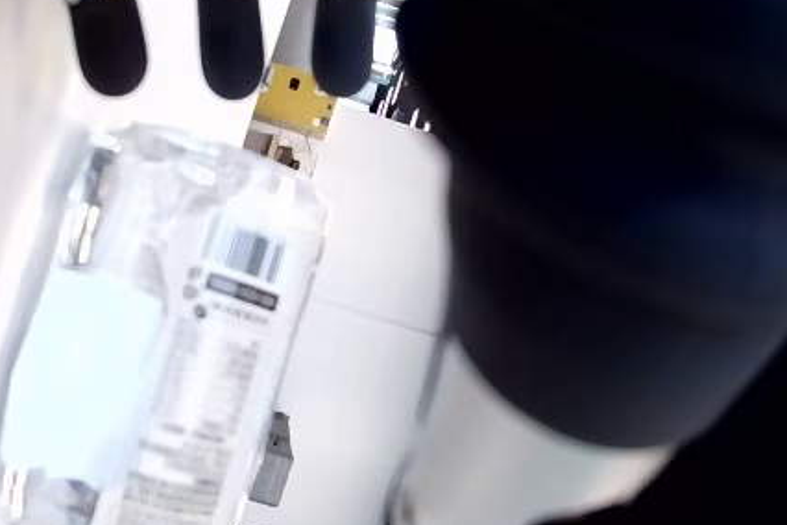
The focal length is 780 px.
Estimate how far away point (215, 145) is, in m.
0.154
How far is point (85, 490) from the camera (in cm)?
14.3
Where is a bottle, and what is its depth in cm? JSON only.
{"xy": [154, 354], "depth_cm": 14.6}
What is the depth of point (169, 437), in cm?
14.6
